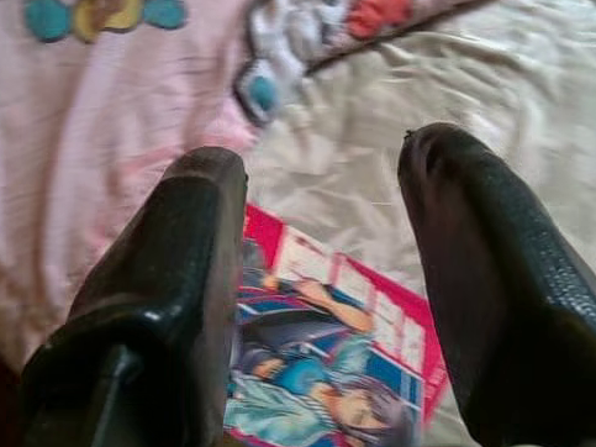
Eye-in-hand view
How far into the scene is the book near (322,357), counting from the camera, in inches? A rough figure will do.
about 13 inches
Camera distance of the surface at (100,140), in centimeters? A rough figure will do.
about 40 centimeters
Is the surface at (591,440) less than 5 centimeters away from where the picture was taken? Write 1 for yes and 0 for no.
0
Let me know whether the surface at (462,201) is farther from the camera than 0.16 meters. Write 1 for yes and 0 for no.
0
